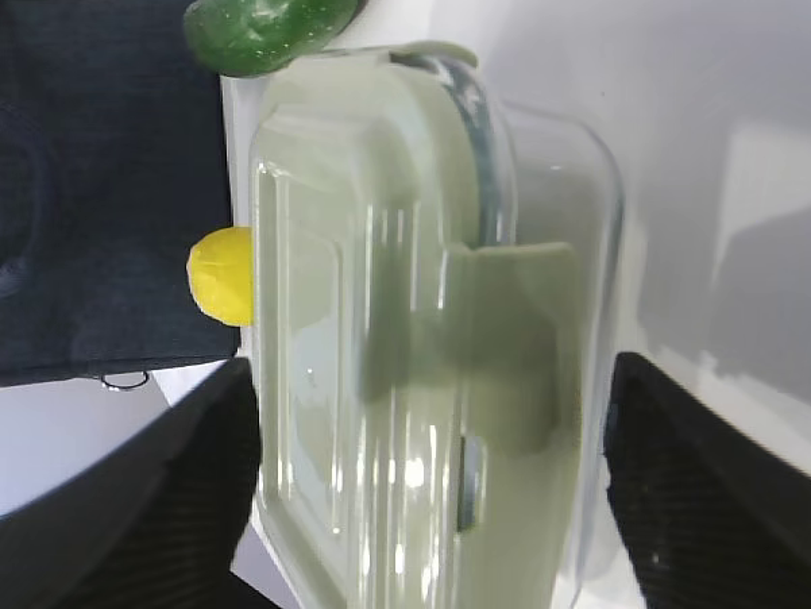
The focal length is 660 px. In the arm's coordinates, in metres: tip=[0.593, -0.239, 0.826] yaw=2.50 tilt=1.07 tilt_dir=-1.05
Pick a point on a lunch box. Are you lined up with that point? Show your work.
Lunch box: at (405, 297)
Spot straight below the gripper: (428, 399)
Offset right in the image ≈ 0.001 m
Offset up in the image ≈ 0.019 m
Image right, in the arm's axes = (cos(yaw), sin(yaw)) = (cos(2.50), sin(2.50)) = (-0.801, 0.598)
Image up, in the arm's axes = (-sin(yaw), cos(yaw)) = (-0.598, -0.801)
Move = offset right * image right + offset up * image up = 0.001 * (-0.801, 0.598) + 0.019 * (-0.598, -0.801) = (-0.012, -0.015) m
New position = tip + move = (0.593, -0.239) + (-0.012, -0.015) = (0.581, -0.254) m
Length of the move = sqrt((-0.012)^2 + (-0.015)^2) = 0.019 m
Lined up (within 0.02 m)? 0.019 < 0.02, so yes
